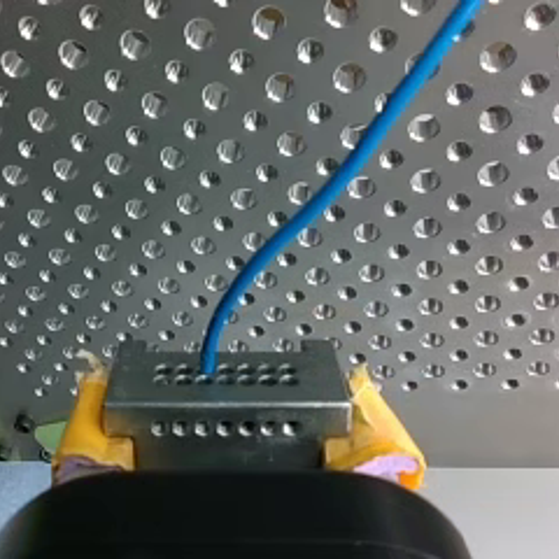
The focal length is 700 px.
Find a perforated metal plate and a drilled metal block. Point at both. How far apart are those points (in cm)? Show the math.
Perforated metal plate: at (50, 157), depth ≈ 24.6 cm
Drilled metal block: at (248, 418), depth ≈ 11.4 cm
Offset across the image ≈ 9.3 cm
Depth offset = 24.6 − 11.4 = 13.2 cm
Distance = √(offset across the image² + depth offset²) = √(9.3² + 13.2²) = 16.1 cm
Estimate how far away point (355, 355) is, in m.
0.307
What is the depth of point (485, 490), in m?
0.369
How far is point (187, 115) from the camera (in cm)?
22.5
